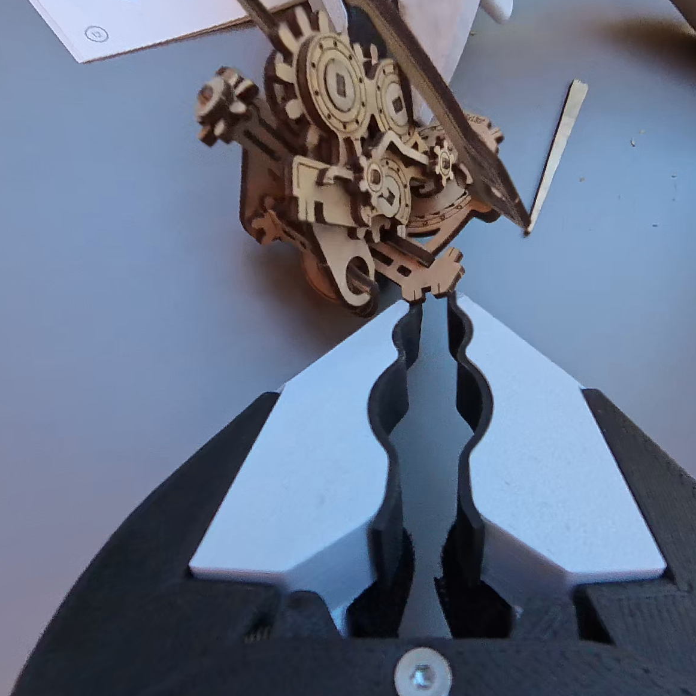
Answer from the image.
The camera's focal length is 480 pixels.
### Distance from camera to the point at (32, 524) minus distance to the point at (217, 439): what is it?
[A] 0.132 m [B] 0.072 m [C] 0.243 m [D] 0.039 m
D

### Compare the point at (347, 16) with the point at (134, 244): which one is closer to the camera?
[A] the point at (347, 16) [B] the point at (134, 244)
A

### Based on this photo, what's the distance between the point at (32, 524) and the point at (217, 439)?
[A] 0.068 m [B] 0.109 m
A

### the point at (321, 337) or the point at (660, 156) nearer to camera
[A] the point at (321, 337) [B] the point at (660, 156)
A

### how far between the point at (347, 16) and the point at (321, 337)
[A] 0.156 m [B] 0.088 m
B

